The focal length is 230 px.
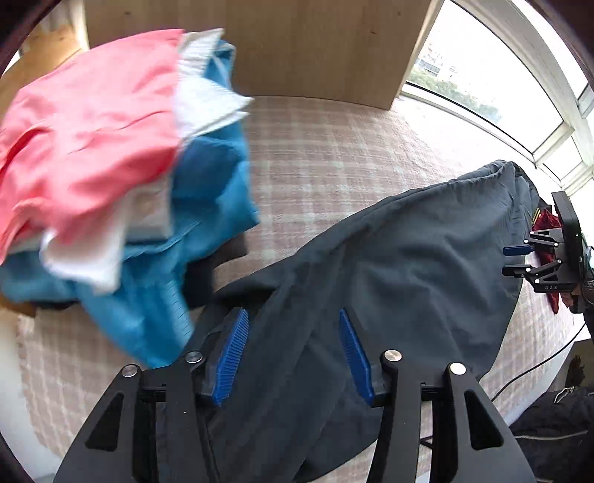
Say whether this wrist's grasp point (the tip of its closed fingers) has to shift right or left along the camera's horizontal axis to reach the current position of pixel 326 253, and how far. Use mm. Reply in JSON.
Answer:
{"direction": "right", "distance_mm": 34}

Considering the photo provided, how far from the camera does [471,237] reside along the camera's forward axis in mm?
255

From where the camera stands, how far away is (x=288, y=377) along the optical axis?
0.581 ft

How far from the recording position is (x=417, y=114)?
39.9 centimetres

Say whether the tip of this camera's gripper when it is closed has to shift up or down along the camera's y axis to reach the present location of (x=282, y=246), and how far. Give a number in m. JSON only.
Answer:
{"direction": "up", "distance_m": 0.039}

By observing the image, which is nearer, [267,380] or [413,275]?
[267,380]

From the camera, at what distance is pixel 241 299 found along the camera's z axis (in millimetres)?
196

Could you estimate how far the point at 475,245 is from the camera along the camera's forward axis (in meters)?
0.253

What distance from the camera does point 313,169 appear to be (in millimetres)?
290

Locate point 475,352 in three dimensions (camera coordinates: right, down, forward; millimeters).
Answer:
(244, 136, 211)

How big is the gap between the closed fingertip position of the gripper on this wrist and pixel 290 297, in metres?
0.073

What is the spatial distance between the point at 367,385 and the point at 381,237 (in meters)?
0.203

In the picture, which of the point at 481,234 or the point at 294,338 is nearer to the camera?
the point at 294,338

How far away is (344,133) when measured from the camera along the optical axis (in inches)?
12.88

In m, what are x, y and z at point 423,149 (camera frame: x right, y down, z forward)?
(0.244, -0.189, 0.347)

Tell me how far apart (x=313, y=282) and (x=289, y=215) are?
88 millimetres

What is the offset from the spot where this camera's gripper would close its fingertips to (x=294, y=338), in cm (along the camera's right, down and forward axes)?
(0.1, 4.1, 5.8)

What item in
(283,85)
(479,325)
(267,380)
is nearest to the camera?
(267,380)

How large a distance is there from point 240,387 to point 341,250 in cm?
16.2

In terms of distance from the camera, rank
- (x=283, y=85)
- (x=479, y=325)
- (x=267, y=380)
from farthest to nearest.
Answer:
(x=283, y=85) → (x=479, y=325) → (x=267, y=380)

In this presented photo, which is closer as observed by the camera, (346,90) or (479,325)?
(479,325)

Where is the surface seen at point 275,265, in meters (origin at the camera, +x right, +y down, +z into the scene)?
(-0.016, 0.014, 0.215)

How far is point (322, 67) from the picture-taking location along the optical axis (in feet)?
0.991

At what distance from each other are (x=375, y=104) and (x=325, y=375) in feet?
1.532

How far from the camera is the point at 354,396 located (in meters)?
0.178

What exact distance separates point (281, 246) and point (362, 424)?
0.207 m

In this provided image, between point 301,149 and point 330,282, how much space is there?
19.5cm
